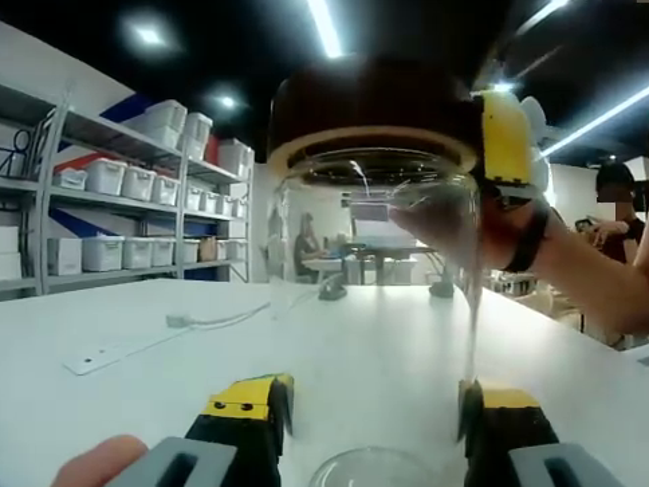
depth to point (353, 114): 0.077 m
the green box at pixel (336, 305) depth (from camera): not in view
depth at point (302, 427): 0.090 m
